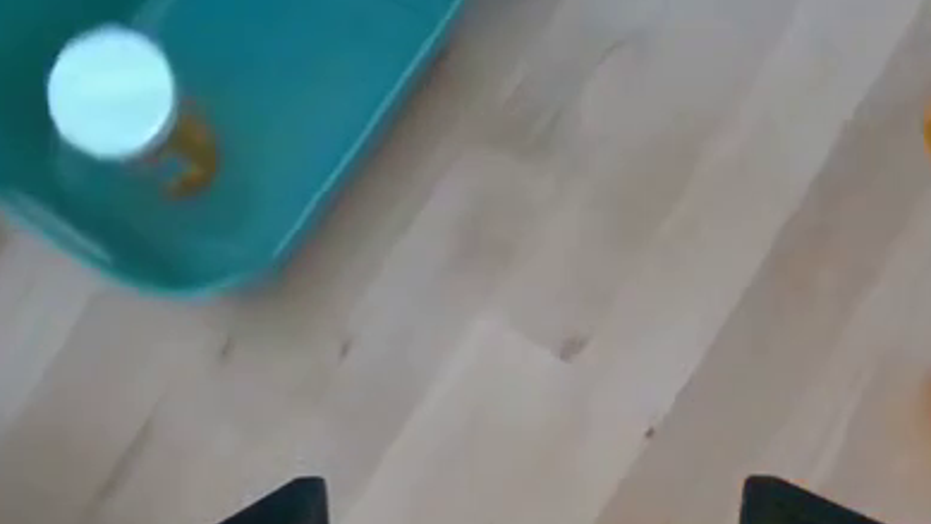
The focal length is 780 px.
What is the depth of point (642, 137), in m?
0.35
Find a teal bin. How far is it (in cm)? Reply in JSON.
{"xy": [297, 27], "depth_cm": 34.4}
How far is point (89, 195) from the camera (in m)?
0.33
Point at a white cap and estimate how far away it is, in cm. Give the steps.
Pixel: (111, 89)
Edge pixels: (112, 25), (112, 159)
Size in pixels = 159 - 25 = 134 px
Real size ≈ 4.9 cm
Depth = focal length * real size / size in pixels = 780 * 4.9 / 134 = 28.5 cm
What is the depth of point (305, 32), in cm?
34.4
